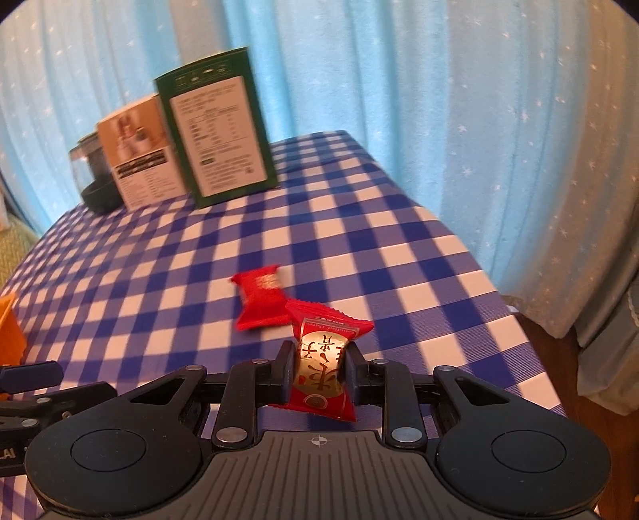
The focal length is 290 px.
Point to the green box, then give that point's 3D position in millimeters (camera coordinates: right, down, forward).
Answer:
[218, 128], at (-132, -194, 342)

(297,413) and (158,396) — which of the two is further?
(297,413)

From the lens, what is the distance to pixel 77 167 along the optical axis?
44.4 centimetres

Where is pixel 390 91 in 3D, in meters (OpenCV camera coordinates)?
(0.168, -0.431, 0.587)

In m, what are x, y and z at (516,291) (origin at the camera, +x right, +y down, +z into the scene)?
(0.766, 0.054, 0.973)

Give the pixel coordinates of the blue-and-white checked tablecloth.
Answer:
(360, 248)

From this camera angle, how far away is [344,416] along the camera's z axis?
0.134 meters

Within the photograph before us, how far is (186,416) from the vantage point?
6.5 centimetres

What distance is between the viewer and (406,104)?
586mm

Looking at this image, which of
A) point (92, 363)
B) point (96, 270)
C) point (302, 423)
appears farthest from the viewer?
point (96, 270)

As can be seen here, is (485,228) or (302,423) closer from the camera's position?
(302,423)

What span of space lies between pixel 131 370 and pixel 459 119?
0.752m

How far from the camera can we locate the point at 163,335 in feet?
0.802

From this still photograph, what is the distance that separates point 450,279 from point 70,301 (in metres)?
0.459

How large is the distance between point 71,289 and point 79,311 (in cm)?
7.2

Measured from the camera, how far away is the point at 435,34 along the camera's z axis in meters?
0.440

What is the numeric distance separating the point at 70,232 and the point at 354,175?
2.000 feet

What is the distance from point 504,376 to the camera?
6.67 inches

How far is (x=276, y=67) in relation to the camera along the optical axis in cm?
56.0

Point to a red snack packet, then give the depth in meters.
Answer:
[324,372], 0.128 meters
